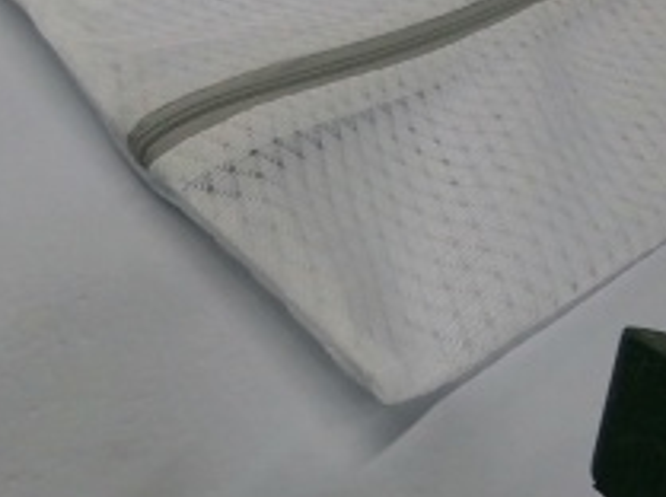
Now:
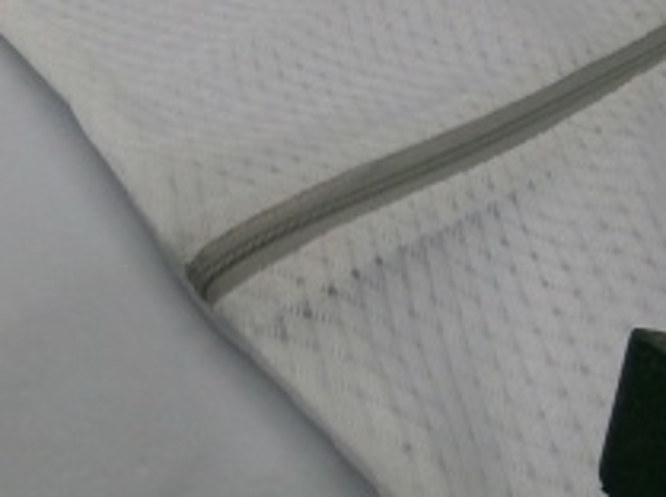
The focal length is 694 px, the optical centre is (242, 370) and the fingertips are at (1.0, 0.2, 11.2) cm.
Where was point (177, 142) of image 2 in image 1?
[123, 41]
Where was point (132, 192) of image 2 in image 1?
[80, 79]
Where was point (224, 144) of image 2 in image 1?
[165, 43]
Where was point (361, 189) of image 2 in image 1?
[285, 77]
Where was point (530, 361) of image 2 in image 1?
[429, 221]
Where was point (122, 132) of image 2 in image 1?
[73, 32]
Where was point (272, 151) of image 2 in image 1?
[207, 47]
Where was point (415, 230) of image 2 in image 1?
[332, 112]
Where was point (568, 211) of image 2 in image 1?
[469, 106]
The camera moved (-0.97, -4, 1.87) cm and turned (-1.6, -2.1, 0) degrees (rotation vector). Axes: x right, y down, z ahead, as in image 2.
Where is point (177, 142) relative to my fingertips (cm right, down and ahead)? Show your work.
In image 1: (123, 41)
Lens distortion: small
Without the rotation = (123, 41) rotated by (1.6, 2.1, 0) degrees = (148, 19)
Parallax in y = 19 − 142 = -123 px
Pixels from centre = 19 − 370 = -351 px
Depth = (focal length × move down − pixels from centre × move ahead) ÷ parallax = (694 × (-4) − (-351) × 1.87) ÷ (-123) = (-2776 − (-656.37)) ÷ (-123) = -2119.63 ÷ (-123) = 17.2 cm
Right of the camera = (x − centre x) × depth ÷ focal length = (177 − 242) × 17.2 ÷ 694 = -1.6 cm
Down from the camera = (y − centre y) × depth ÷ focal length = (142 − 370) × 17.2 ÷ 694 = -5.7 cm
From the fingertips = (right, down, depth) − fingertips = (-1.6, -5.7, 17.2) − (1.0, 0.2, 11.2) = (-2.6, -5.9, 6.0) cm
Would the fingertips close on that exact spot? no
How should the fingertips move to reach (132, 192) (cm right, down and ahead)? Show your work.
In image 1: (80, 79)
Lens distortion: small
Without the rotation = (80, 79) rotated by (1.6, 2.1, 0) degrees = (105, 58)
Parallax in y = 58 − 192 = -134 px
Pixels from centre = 58 − 370 = -312 px
Depth = (focal length × move down − pixels from centre × move ahead) ÷ parallax = (694 × (-4) − (-312) × 1.87) ÷ (-134) = (-2776 − (-583.44)) ÷ (-134) = -2192.56 ÷ (-134) = 16.4 cm
Right of the camera = (x − centre x) × depth ÷ focal length = (132 − 242) × 16.4 ÷ 694 = -2.6 cm
Down from the camera = (y − centre y) × depth ÷ focal length = (192 − 370) × 16.4 ÷ 694 = -4.2 cm
From the fingertips = (right, down, depth) − fingertips = (-2.6, -4.2, 16.4) − (1.0, 0.2, 11.2) = (-3.6, -4.4, 5.2) cm
Would the fingertips close on that exact spot? no
